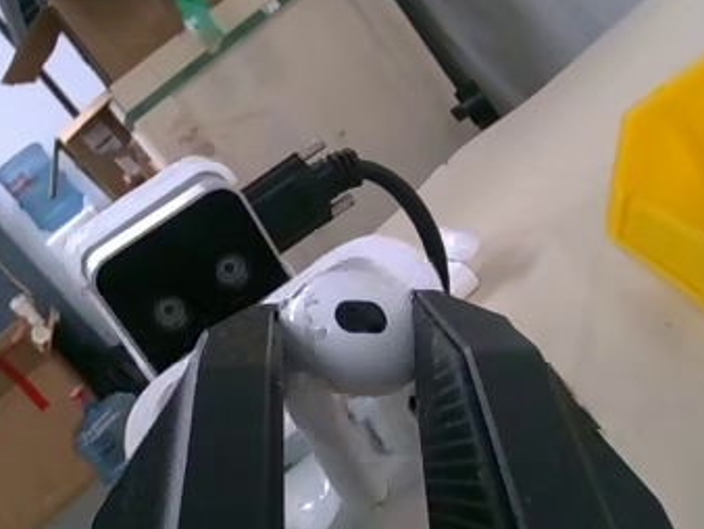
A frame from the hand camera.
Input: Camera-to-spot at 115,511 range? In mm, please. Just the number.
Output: 65
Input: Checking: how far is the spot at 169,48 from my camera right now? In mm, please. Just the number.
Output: 1054
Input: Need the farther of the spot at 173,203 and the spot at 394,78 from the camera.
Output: spot at 394,78
